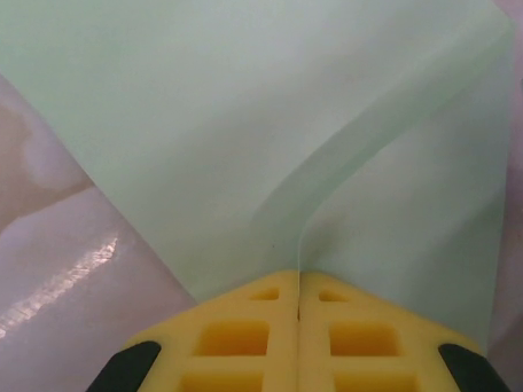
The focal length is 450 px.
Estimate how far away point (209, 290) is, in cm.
9.2
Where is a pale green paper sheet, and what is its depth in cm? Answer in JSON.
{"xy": [239, 31], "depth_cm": 9.9}
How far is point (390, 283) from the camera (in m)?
0.102
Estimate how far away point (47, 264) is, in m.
0.085
